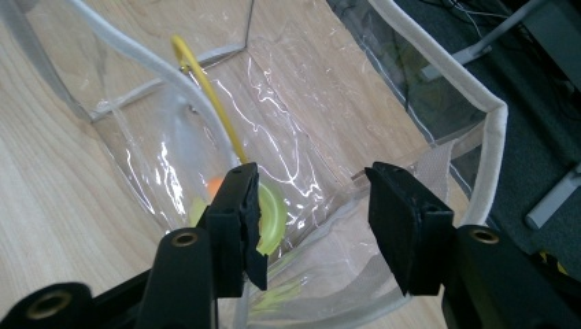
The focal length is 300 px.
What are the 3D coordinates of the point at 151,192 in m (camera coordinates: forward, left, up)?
(0.299, 0.139, -0.029)

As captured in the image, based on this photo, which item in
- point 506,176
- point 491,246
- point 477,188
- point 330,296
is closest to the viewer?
point 491,246

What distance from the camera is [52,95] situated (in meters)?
0.303

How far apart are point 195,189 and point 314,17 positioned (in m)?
0.293

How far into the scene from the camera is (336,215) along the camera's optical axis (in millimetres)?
342

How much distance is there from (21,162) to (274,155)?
9.62 inches

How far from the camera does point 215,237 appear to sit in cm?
7.2

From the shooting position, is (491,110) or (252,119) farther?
(252,119)

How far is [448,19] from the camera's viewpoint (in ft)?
5.051

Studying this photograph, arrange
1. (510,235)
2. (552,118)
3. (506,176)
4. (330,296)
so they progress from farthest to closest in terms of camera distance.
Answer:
(552,118)
(506,176)
(510,235)
(330,296)

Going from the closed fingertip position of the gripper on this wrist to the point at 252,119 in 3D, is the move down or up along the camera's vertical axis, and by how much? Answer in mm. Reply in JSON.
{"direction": "up", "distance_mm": 59}

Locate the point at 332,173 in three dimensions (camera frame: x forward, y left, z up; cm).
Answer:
(35.8, -5.1, -1.1)

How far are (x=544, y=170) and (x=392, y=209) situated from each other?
1744mm

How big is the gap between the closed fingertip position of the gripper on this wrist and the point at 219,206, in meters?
0.046

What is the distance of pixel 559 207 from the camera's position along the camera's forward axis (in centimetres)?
133.8

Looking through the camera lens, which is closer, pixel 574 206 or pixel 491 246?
pixel 491 246

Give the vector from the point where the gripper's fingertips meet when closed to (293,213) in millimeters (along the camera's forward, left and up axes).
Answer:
(218, 4, -48)

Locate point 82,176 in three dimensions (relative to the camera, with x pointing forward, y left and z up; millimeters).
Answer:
(287, 201, -12)

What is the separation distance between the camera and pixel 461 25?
155.1 centimetres

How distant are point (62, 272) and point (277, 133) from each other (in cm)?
24.6

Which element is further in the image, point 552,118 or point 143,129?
point 552,118

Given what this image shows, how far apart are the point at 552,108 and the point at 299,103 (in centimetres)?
178.0

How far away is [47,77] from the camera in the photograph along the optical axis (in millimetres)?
213

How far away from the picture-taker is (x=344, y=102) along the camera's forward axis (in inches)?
15.46

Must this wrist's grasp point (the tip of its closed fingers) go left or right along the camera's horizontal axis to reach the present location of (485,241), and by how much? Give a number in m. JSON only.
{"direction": "right", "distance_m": 0.034}

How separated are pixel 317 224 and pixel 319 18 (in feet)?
0.952

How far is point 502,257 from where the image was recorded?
0.061 m
